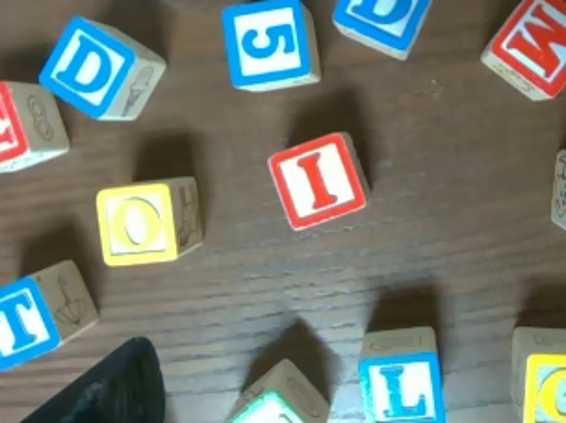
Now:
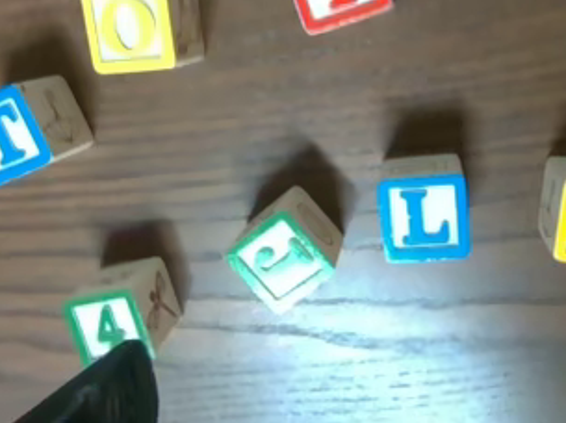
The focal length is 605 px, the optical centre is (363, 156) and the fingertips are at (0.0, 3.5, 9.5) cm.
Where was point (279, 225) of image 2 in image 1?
[269, 401]
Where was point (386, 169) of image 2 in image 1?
[368, 343]
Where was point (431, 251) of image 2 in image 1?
out of view
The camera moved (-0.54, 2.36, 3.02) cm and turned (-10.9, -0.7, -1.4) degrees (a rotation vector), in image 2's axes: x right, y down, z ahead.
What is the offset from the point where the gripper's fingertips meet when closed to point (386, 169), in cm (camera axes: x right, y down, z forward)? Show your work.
Same point in image 1: (368, 343)
Lens distortion: small
With the camera's turn undone = (368, 343) rotated by (10.9, 0.7, 1.4) degrees = (372, 223)
Parallax in y = 223 - 169 = 54 px
Pixels from centre = 223 - 156 = 67 px
Depth = (focal length · move down - pixels from centre · move ahead) / parallax = (605 · 2.36 - 67 · 3.02) / 54 = (1427.8 - 202.34) / 54 = 1225.46 / 54 = 22.7 cm
Right of the camera = (x - centre x) · depth / focal length = (386 - 363) · 22.7 / 605 = 0.9 cm
Down from the camera = (y - centre y) · depth / focal length = (169 - 156) · 22.7 / 605 = 0.5 cm
Offset = (right, down, depth) - fingertips = (0.9, 0.5, 22.7) - (0.0, 3.5, 9.5) = (0.9, -3.0, 13.2) cm
Between the fingers? no
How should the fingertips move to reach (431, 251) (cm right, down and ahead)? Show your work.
Same point in image 1: out of view, so can't triangulate
Depth by eye ≈ 21.1 cm
Right of the camera = (x - centre x) · depth / focal length = (431 - 363) · 21.1 / 605 = 2.4 cm
Down from the camera = (y - centre y) · depth / focal length = (251 - 156) · 21.1 / 605 = 3.3 cm
Offset = (right, down, depth) - fingertips = (2.4, 3.3, 21.1) - (0.0, 3.5, 9.5) = (2.4, -0.2, 11.6) cm
Between the fingers? no
